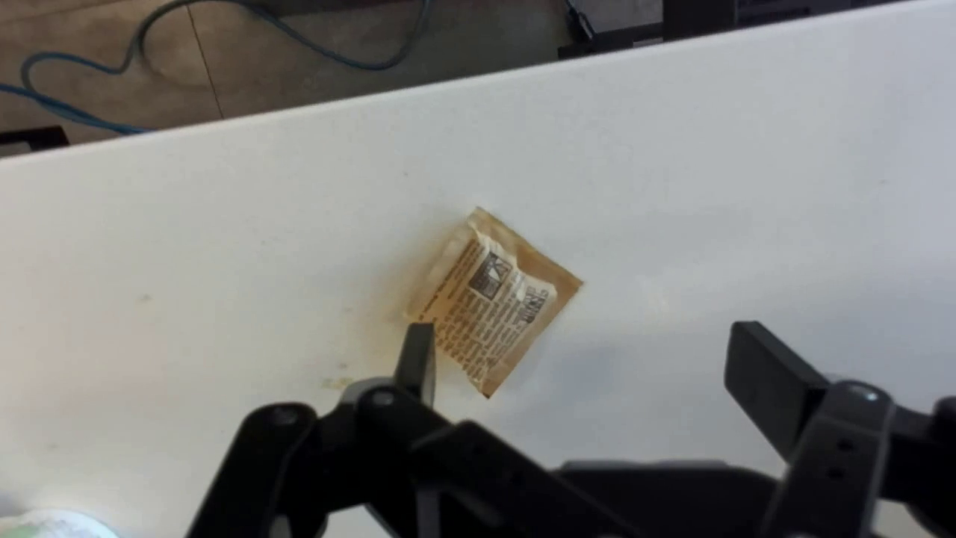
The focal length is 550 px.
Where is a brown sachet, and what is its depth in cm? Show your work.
Location: (497, 306)
Endpoints: (433, 256), (535, 340)
Size in pixels = sqrt((535 - 433)^2 + (340 - 256)^2) = 132 px
Actual size ≈ 4.8 cm
Distance from the camera = focal length * actual size / size in pixels = 550 * 4.8 / 132 = 20.0 cm
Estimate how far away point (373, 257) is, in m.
0.196
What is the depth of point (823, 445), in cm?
9.2
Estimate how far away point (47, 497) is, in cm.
24.1
